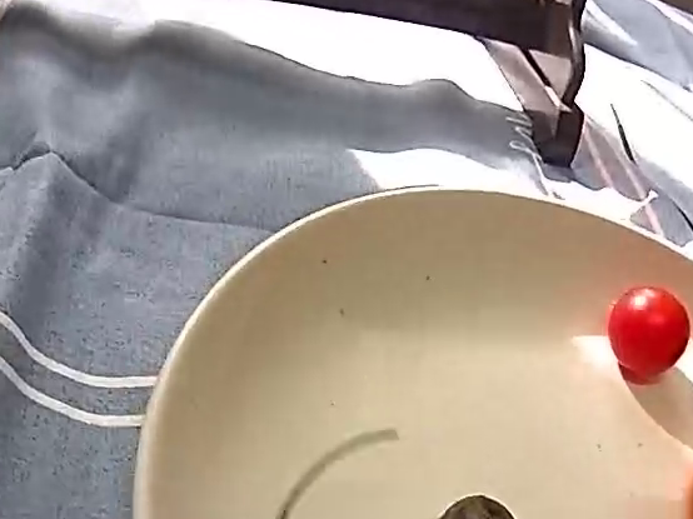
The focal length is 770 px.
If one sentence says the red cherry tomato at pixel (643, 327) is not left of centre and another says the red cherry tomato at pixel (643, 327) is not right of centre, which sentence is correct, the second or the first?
the first
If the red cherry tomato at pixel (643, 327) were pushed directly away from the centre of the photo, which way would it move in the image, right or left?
right
